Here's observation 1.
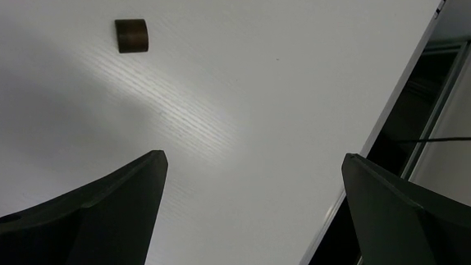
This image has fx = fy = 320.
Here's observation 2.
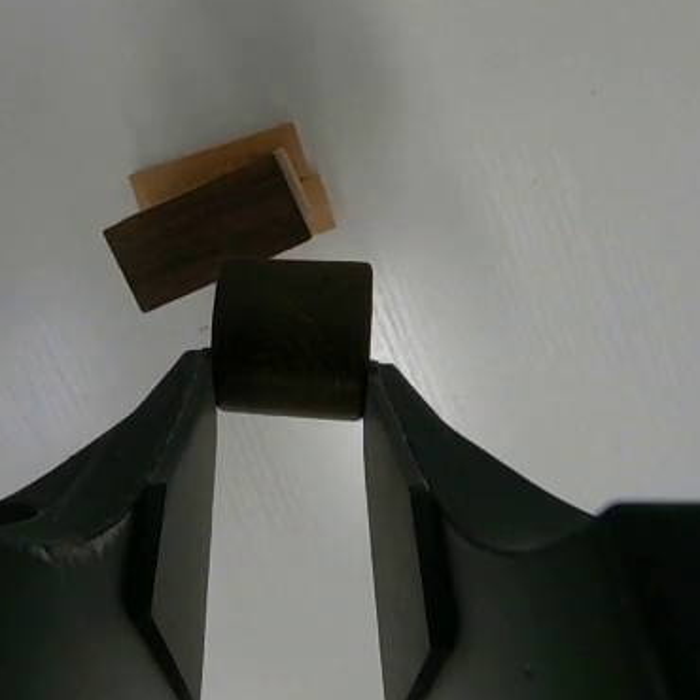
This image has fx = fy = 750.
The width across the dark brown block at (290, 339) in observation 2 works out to three centimetres.
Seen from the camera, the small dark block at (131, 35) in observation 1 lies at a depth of thirty-three centimetres.
